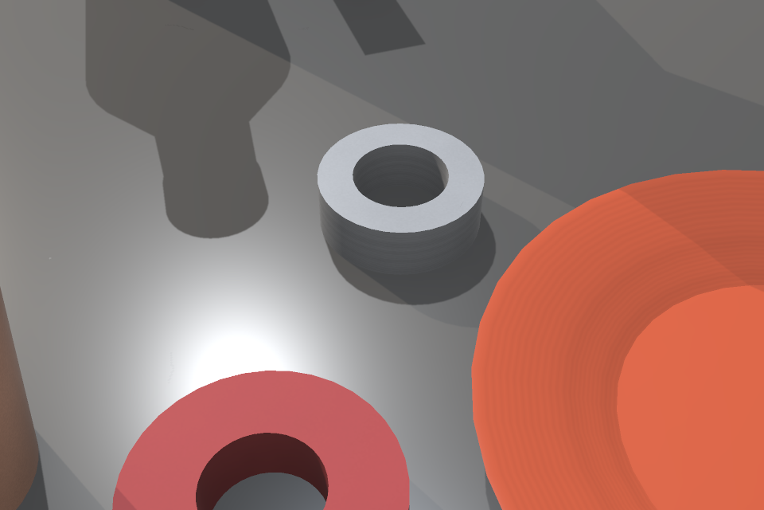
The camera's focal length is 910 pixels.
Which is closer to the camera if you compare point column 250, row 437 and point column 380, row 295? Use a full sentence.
Between point column 250, row 437 and point column 380, row 295, the lens is nearest to point column 250, row 437.

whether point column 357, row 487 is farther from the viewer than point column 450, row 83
No

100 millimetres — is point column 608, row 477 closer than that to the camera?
No

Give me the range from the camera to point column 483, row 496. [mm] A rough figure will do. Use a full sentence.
The estimated depth of point column 483, row 496 from the camera is 239 millimetres.

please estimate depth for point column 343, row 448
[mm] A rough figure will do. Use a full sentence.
The z-distance from the camera to point column 343, row 448 is 227 millimetres.

